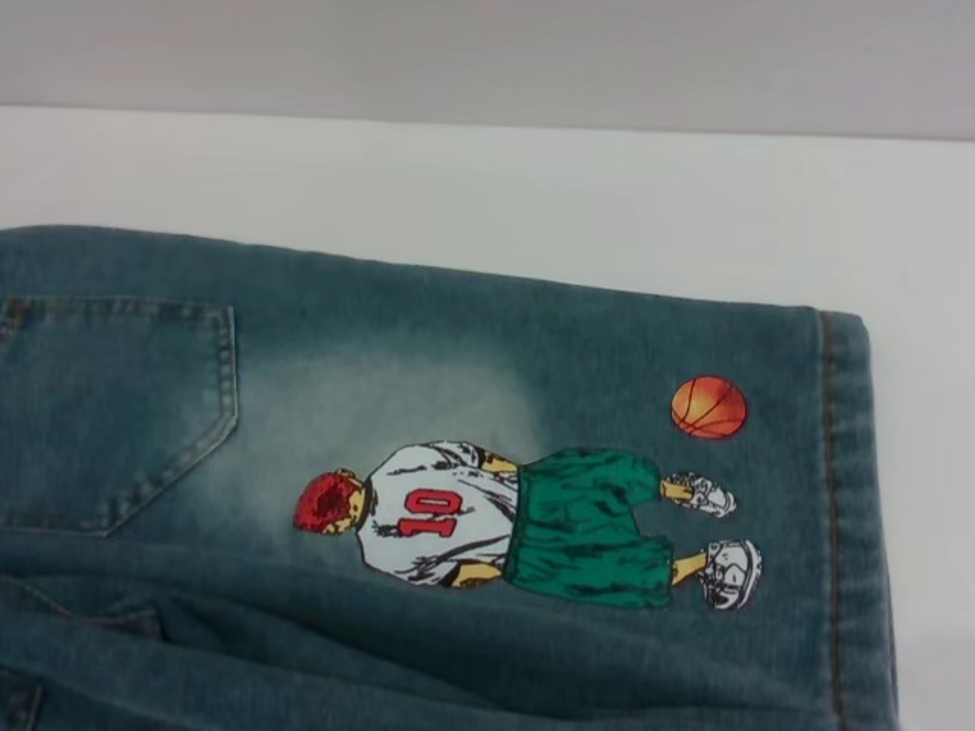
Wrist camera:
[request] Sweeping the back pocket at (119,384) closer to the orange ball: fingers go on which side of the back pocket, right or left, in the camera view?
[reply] left
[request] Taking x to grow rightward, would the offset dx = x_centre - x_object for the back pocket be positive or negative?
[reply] positive
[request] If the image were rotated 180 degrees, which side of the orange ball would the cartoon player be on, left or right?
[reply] right
